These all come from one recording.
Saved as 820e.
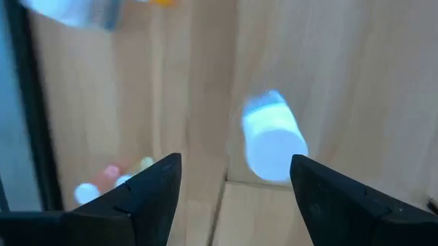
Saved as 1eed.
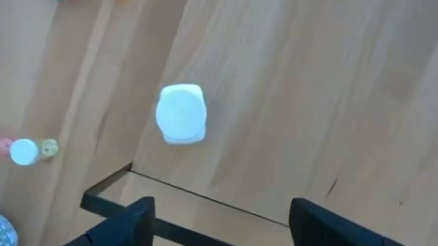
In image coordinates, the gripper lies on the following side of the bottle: right.
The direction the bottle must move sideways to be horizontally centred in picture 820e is right.
